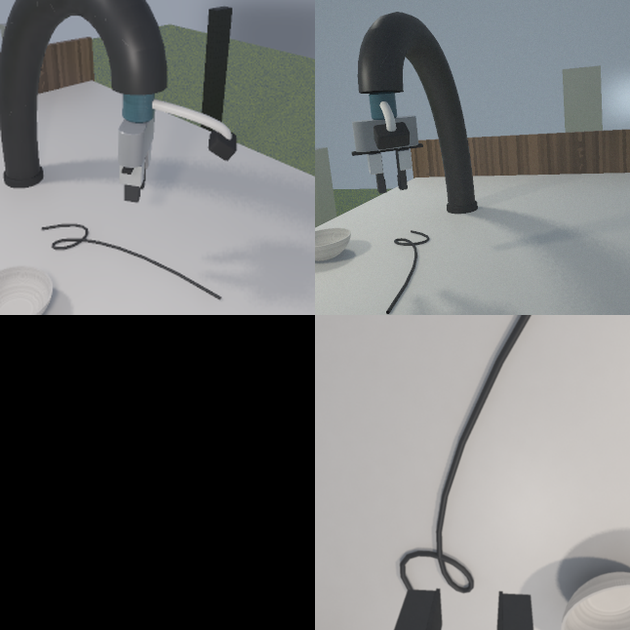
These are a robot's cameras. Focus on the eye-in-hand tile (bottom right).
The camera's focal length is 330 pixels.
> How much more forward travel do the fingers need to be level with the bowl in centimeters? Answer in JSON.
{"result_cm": 15.5}
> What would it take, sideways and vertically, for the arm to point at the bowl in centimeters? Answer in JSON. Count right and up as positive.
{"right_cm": 14.9, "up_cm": -19.0}
